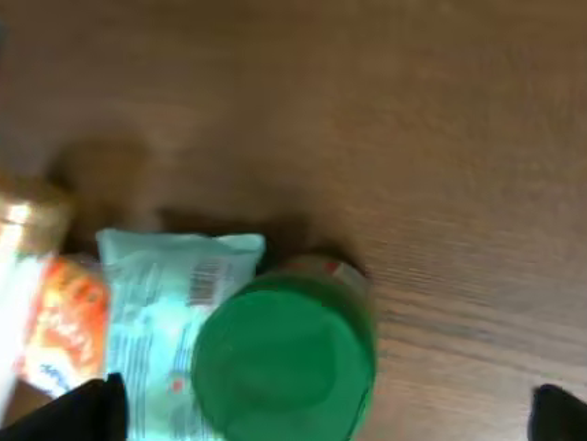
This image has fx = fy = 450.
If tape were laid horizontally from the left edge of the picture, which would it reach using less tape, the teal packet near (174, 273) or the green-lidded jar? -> The teal packet.
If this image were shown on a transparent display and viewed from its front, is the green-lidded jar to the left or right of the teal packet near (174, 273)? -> Right.
